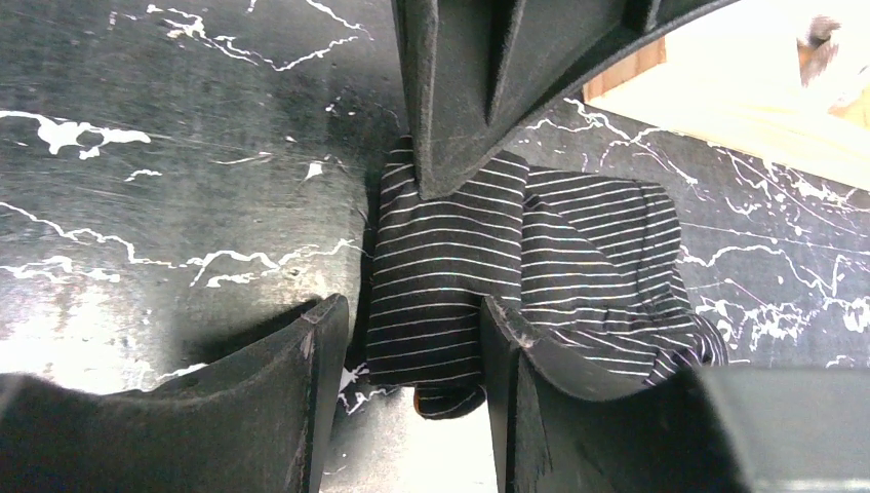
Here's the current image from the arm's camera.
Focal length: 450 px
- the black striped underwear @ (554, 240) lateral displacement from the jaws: 6.3 cm right.
